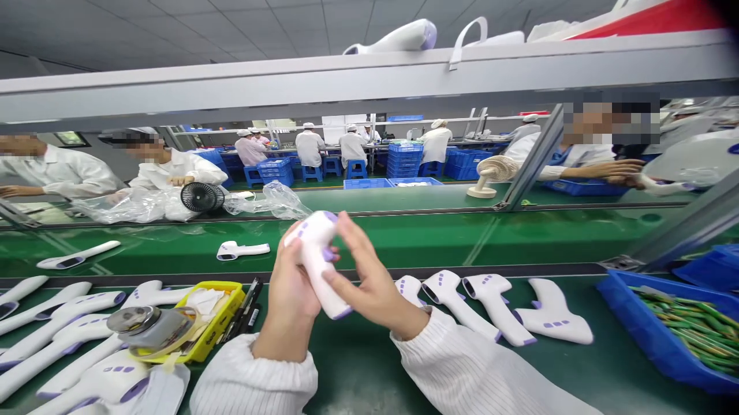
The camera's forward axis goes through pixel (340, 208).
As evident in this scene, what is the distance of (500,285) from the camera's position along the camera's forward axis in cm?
36.1

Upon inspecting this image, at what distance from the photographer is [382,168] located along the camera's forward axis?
4447mm

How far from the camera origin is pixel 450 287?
359 mm

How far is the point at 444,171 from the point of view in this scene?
3.82 meters

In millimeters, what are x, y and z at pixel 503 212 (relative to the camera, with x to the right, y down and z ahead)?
(662, 24, 734)

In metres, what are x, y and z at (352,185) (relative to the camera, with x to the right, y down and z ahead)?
(0.110, -0.292, 1.740)

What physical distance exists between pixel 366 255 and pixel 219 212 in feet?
2.88

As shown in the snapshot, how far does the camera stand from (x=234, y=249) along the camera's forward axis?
54.0 centimetres

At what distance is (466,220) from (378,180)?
1034mm

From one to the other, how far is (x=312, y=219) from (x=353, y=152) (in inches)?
135.67

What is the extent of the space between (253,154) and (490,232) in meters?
3.80

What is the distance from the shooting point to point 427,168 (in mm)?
3783

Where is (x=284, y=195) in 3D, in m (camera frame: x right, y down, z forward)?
(-0.222, -0.067, 0.712)

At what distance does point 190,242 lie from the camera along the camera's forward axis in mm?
1523

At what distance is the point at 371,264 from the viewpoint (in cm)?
18.4

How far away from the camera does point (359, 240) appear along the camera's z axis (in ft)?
0.63
